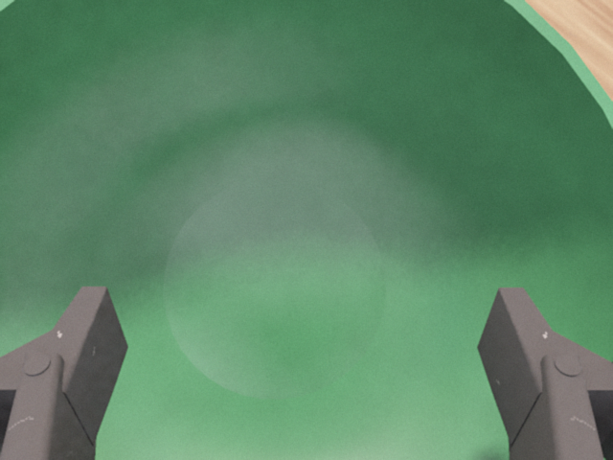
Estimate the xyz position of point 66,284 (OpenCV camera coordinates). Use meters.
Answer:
(-0.078, 0.018, 0.160)

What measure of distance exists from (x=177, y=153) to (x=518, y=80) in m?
0.107

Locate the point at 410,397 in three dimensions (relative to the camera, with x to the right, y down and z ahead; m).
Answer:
(0.036, 0.057, 0.170)

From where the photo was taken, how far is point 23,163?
143 mm

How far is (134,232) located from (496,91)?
0.123 meters

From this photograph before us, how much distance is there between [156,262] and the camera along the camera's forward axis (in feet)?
0.562

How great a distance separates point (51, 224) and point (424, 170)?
0.121m

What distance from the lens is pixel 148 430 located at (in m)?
0.165

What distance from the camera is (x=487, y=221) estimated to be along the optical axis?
159 mm

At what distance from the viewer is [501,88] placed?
137 mm

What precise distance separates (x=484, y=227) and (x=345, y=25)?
76mm

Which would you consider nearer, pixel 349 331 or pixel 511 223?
pixel 511 223

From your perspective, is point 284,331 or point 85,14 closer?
point 85,14

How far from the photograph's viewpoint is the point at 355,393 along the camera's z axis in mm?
174

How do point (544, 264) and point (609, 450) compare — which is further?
point (544, 264)

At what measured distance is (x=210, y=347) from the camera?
0.173m

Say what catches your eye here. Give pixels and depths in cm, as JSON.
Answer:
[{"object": "bowl", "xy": [301, 213], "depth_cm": 17.3}]

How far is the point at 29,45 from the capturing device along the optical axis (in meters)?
0.125
